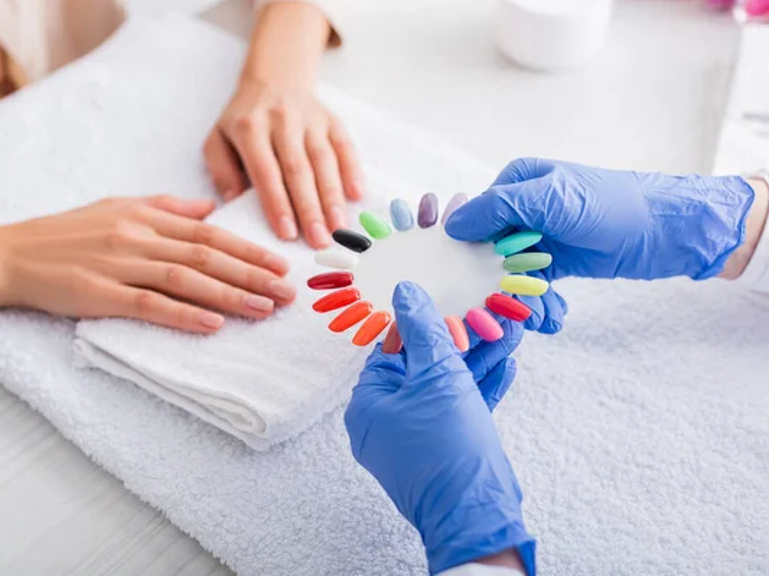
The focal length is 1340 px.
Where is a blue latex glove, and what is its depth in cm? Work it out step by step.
Pixel: (611, 223)
Opposite edges: (449, 220), (743, 225)
Apparent size = √((743 − 449)² + (225 − 220)²) = 294 px
True size ≈ 17.3 cm
Distance = focal length × true size ÷ apparent size = 1340 × 17.3 ÷ 294 = 78.9 cm
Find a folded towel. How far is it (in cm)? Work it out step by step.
Pixel: (240, 352)
Opposite edges: (81, 364), (361, 350)
Apparent size = √((361 − 81)² + (364 − 350)²) = 280 px
True size ≈ 15.9 cm
Distance = focal length × true size ÷ apparent size = 1340 × 15.9 ÷ 280 = 76.1 cm
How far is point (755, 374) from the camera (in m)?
0.78
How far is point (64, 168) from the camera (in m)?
0.90
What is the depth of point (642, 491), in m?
0.74
